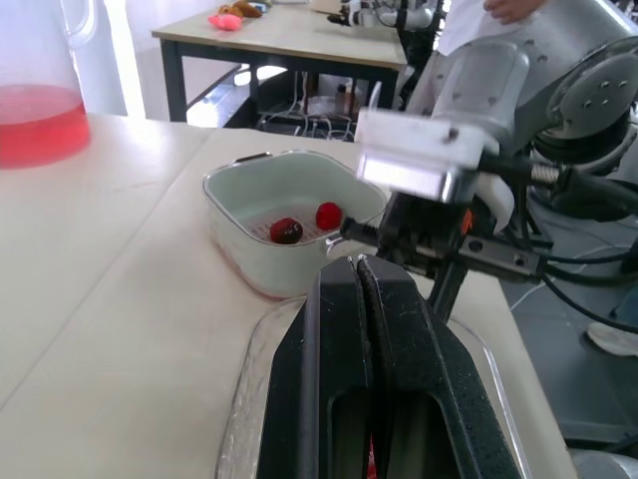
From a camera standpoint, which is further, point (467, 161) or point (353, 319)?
point (467, 161)

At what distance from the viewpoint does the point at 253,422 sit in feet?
0.847

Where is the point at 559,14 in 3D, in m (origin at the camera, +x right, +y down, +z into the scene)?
(0.120, -0.114, 0.195)

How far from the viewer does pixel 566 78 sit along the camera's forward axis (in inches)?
7.73

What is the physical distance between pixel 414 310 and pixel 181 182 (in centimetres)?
49.4

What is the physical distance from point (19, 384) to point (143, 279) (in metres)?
0.121

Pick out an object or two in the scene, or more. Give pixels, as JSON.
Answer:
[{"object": "colander", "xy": [261, 189]}]

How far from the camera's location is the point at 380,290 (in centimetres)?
7.1

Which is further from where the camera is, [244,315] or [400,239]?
[244,315]

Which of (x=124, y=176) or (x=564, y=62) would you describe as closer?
(x=564, y=62)

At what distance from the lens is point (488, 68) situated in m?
0.192

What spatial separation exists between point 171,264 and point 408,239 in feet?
0.892

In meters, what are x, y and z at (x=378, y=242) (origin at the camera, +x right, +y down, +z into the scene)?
(0.029, 0.001, 0.201)

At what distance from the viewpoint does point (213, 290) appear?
35.9 centimetres

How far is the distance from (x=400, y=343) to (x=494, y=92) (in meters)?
0.168

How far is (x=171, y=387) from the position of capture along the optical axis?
0.910ft

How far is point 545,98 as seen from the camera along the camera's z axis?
201mm

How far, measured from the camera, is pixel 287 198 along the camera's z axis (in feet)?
1.531
